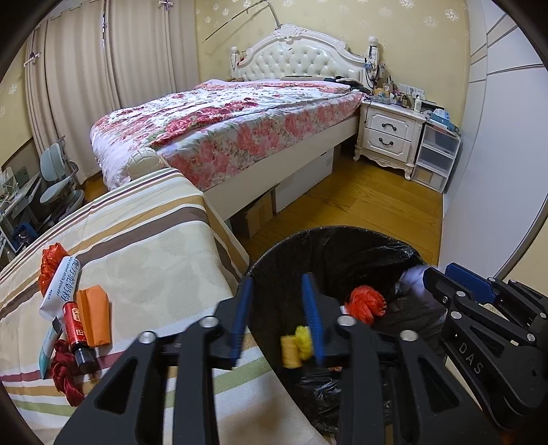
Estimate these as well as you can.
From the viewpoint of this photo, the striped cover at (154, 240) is 20.2 centimeters away.
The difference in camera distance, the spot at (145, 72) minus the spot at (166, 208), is 144.7 centimeters.
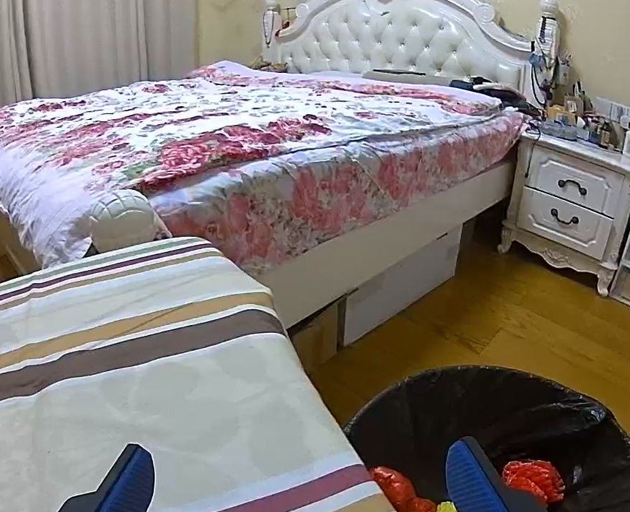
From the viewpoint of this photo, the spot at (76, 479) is 17.9 centimeters away.
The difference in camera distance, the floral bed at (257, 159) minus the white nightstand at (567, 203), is -77.2 centimeters.
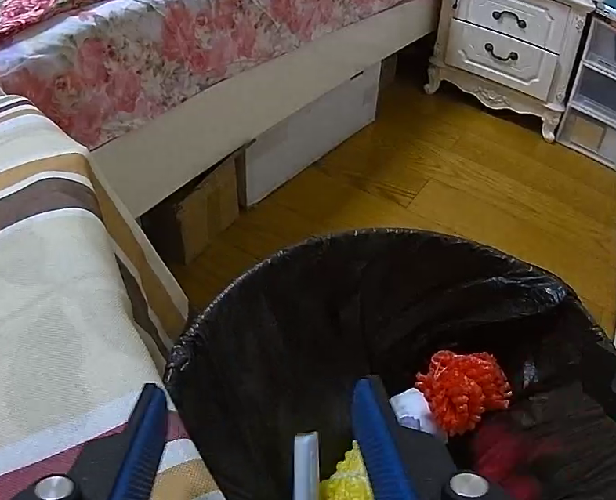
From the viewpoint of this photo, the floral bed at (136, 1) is 59.1 centimeters away.
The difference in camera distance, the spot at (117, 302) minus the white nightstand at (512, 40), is -125.7 centimeters.
